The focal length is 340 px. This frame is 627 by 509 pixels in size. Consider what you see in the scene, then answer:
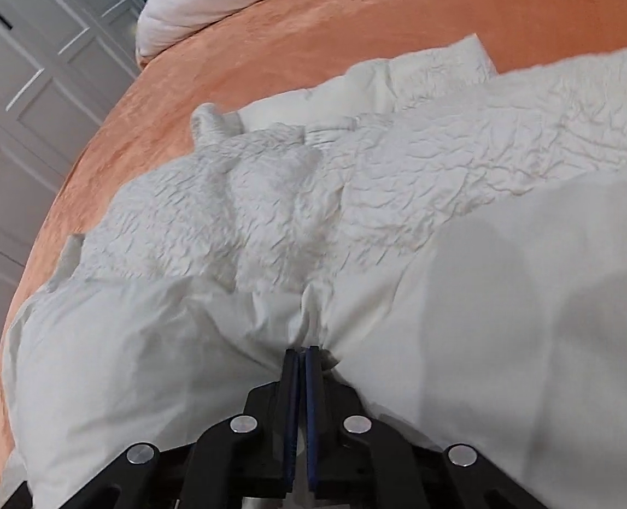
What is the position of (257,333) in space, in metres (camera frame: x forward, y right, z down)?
(0.117, -0.020, 0.028)

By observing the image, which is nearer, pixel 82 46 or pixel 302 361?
pixel 302 361

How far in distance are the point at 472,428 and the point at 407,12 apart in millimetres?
384

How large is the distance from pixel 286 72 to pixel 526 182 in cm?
28.6

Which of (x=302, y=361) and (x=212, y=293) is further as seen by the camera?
(x=212, y=293)

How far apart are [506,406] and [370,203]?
0.263 feet

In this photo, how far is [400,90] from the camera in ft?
0.530

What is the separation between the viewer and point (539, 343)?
0.072 metres

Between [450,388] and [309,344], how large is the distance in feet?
0.171

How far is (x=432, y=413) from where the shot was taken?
0.265 ft

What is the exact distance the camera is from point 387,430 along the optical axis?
6.8cm

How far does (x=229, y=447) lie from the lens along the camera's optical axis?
0.061 metres

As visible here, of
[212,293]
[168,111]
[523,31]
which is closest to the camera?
[212,293]

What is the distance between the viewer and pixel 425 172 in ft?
0.372

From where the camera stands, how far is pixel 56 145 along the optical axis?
1.009m

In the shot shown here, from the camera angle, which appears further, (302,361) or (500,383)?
(302,361)

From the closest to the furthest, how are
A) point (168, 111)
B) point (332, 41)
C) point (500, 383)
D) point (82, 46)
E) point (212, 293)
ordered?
point (500, 383)
point (212, 293)
point (332, 41)
point (168, 111)
point (82, 46)

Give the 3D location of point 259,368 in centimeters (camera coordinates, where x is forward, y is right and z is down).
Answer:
(11.5, -1.9, 4.1)

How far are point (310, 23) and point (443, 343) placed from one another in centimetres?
43.4

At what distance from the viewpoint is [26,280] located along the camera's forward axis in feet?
1.284

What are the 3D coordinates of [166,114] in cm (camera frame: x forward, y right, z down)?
(40.8, -20.1, -19.7)

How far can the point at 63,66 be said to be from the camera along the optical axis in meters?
1.003

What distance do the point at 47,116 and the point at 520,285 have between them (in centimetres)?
154.3
